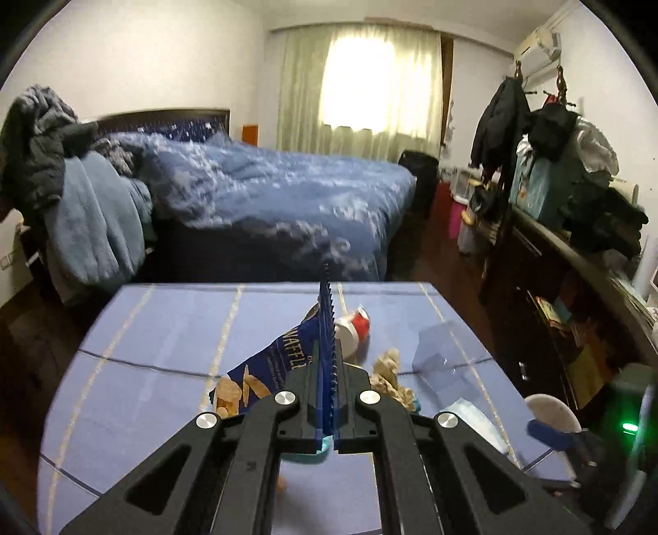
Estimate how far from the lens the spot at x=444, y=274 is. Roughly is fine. Measured from the camera, the spot at x=444, y=274 is 160 cm away.
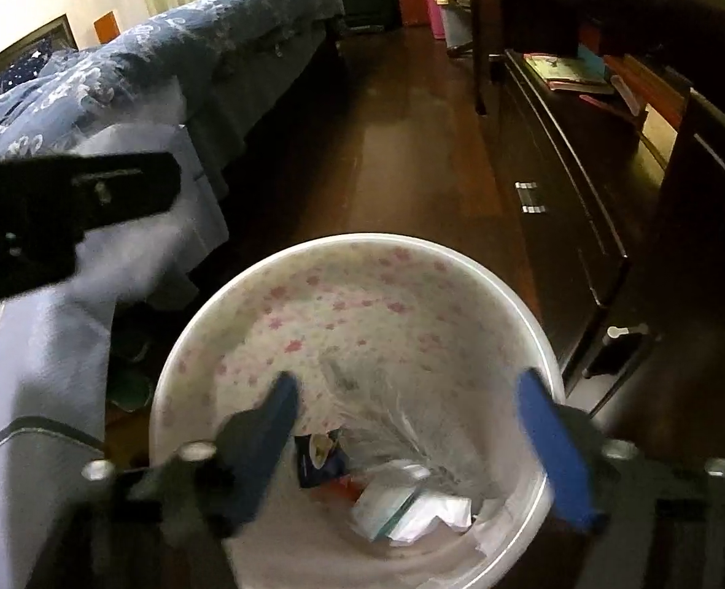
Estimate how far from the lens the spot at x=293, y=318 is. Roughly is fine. Measured from the camera, the spot at x=293, y=318 is 27 cm away.
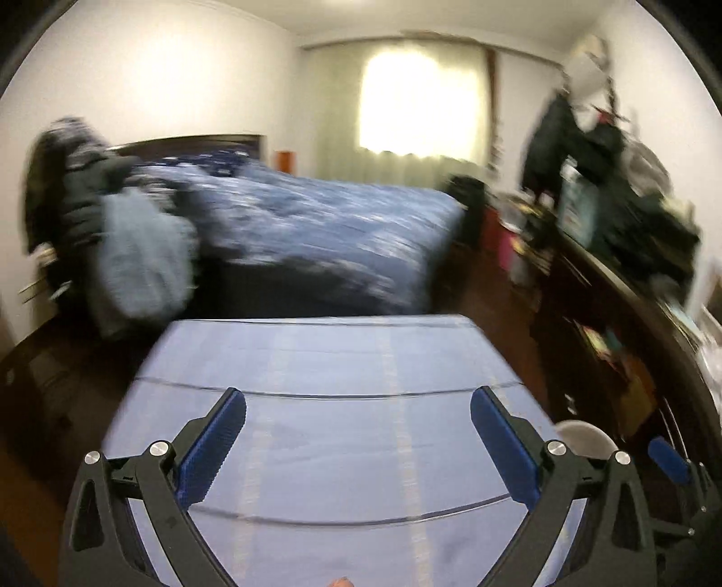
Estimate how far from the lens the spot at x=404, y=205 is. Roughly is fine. Measured from the camera, the spot at x=404, y=205 is 113 cm away.
